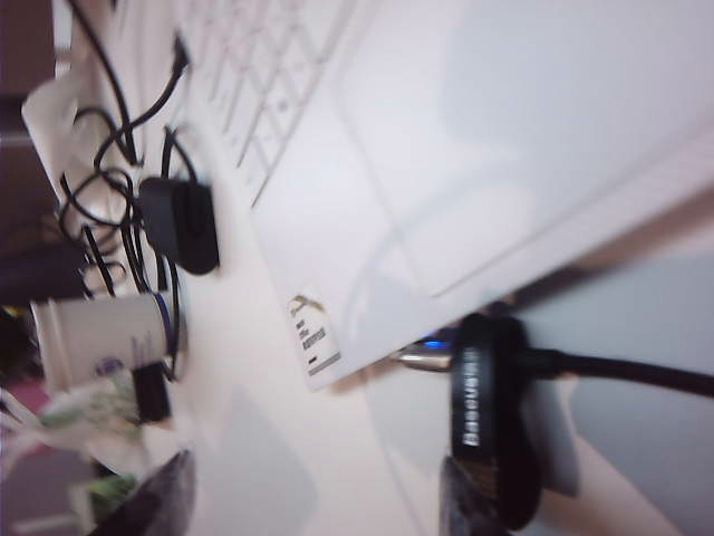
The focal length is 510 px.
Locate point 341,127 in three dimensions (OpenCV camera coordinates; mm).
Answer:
(-6, -41, 149)

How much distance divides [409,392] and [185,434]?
391mm

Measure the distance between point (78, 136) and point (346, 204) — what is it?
47.0 centimetres

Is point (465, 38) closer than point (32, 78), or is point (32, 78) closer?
point (465, 38)

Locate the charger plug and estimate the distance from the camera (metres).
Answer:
(491, 424), 0.111 metres

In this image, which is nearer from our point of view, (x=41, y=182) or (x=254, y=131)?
(x=254, y=131)

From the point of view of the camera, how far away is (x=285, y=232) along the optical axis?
0.20 meters

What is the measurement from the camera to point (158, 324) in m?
0.40

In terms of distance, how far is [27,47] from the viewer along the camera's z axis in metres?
0.62

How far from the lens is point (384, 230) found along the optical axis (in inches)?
5.61

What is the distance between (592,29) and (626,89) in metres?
0.01

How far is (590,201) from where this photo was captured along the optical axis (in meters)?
0.09

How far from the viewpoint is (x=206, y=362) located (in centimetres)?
37.1

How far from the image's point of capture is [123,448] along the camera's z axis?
2.430ft

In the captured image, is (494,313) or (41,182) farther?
(41,182)

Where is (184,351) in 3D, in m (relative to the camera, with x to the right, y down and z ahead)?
(-0.149, 0.071, 0.425)

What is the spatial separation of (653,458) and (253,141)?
17.1 cm

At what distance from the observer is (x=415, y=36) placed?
115 mm
